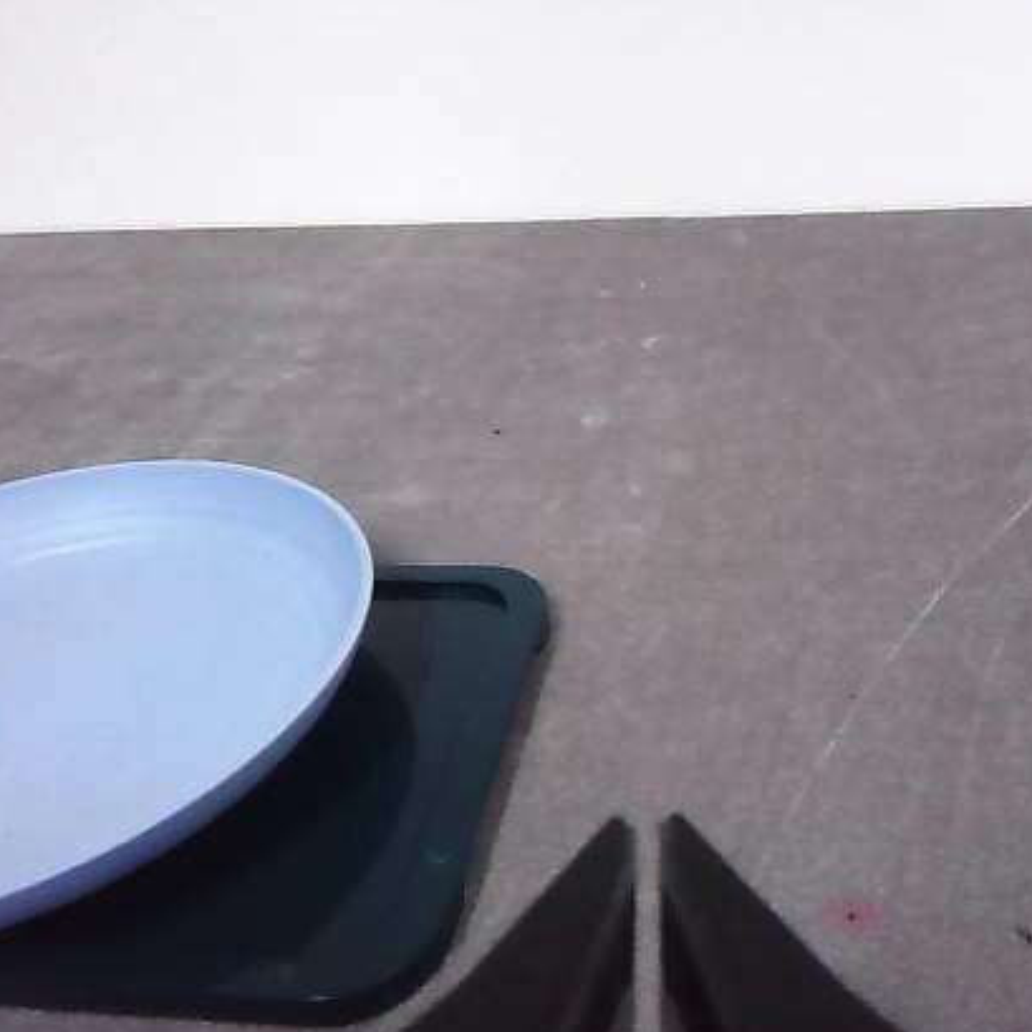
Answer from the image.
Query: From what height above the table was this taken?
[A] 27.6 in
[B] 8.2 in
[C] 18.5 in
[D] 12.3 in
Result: B
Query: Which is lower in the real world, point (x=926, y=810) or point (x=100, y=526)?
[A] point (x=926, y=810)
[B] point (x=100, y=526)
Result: A
